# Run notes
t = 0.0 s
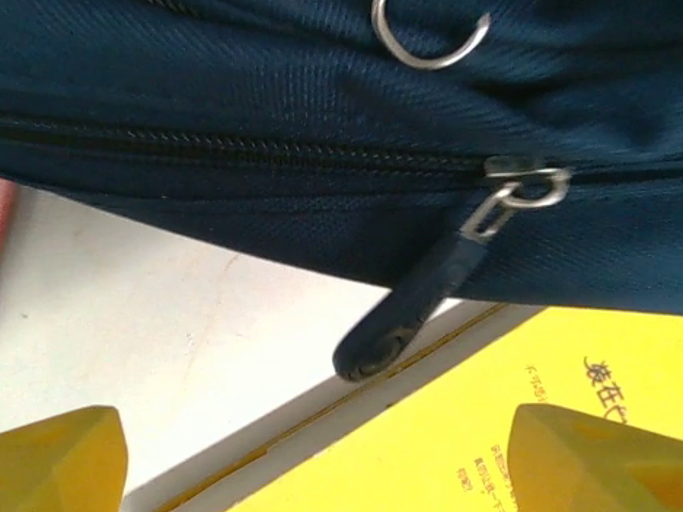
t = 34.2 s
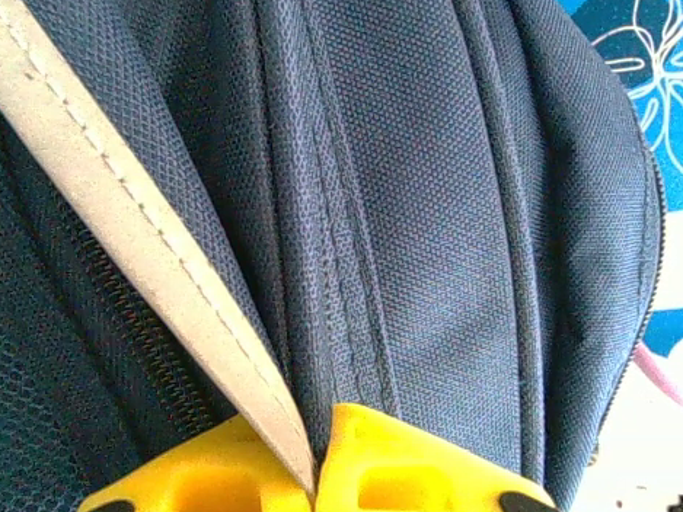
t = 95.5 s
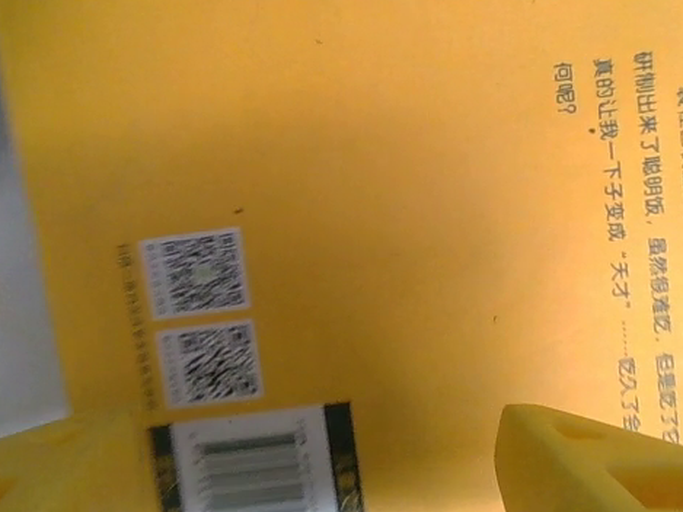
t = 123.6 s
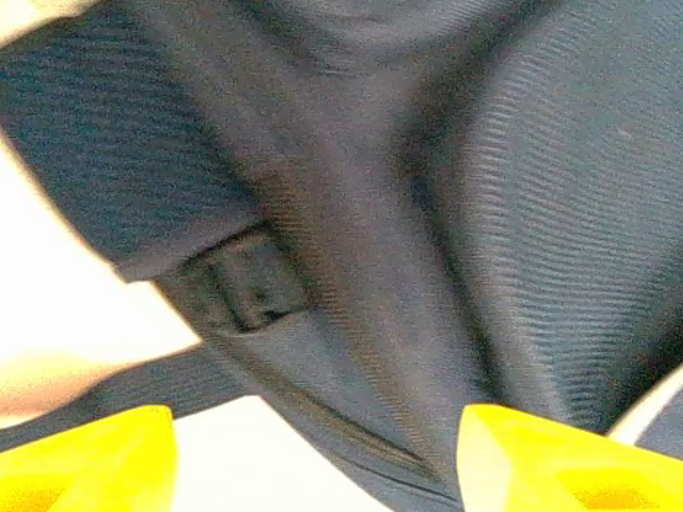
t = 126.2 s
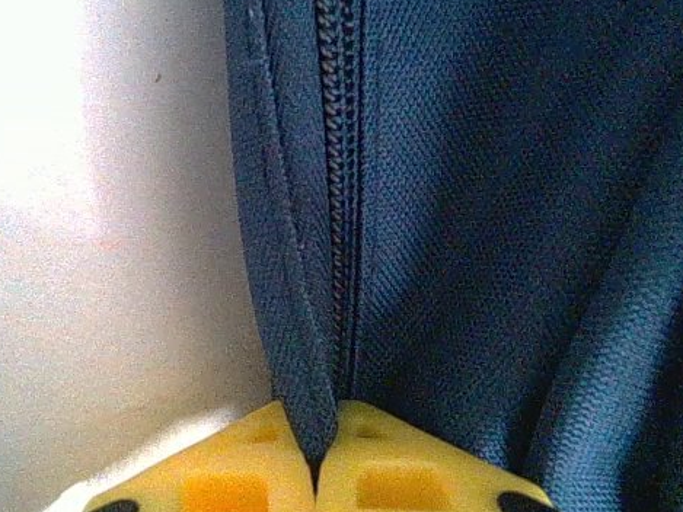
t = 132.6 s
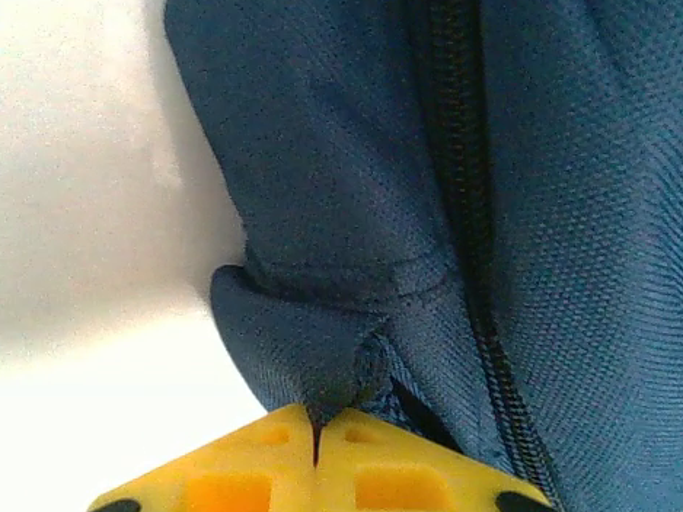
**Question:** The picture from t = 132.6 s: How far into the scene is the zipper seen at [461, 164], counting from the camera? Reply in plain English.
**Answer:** The zipper seen at [461, 164] sits 3.6 inches from the camera.

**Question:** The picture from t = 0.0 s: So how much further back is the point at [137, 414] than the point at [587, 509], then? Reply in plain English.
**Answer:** Seen from the camera, the point at [137, 414] lies further off than the point at [587, 509] by about 3.8 inches.

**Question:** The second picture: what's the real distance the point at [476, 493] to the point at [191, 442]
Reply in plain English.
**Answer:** The distance separating the point at [476, 493] and the point at [191, 442] is roughly 1.5 inches.

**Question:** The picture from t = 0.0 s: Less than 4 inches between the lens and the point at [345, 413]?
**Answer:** No

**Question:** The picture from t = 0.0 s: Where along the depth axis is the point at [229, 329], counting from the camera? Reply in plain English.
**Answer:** From where the picture was taken, the point at [229, 329] is about 6.9 inches away.

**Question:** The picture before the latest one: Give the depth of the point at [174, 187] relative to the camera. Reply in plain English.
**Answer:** From the lens, the point at [174, 187] is about 3.2 inches away.

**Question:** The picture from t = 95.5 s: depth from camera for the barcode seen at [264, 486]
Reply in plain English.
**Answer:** The distance from the camera to the barcode seen at [264, 486] comes out to 4.1 inches.

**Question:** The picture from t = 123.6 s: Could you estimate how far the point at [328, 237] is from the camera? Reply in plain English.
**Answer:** The point at [328, 237] appears at a camera distance of 5.5 inches.

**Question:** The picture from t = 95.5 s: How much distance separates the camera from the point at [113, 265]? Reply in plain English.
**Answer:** The depth of the point at [113, 265] is 3.8 inches.

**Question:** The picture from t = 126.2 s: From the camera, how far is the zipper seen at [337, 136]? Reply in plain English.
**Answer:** The distance from the camera to the zipper seen at [337, 136] is 3.2 inches.

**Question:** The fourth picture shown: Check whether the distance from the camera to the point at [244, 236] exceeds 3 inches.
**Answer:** Yes

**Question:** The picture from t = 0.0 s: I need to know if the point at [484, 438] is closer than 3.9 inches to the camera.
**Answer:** No

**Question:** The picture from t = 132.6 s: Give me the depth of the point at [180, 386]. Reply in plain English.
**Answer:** The distance between the lens and the point at [180, 386] is 4.4 inches.

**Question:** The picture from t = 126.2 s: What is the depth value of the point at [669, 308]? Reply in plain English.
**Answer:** The distance from the camera to the point at [669, 308] comes out to 3.2 inches.

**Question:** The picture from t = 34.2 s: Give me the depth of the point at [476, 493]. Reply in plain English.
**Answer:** The estimated depth of the point at [476, 493] from the camera is 2.6 inches.

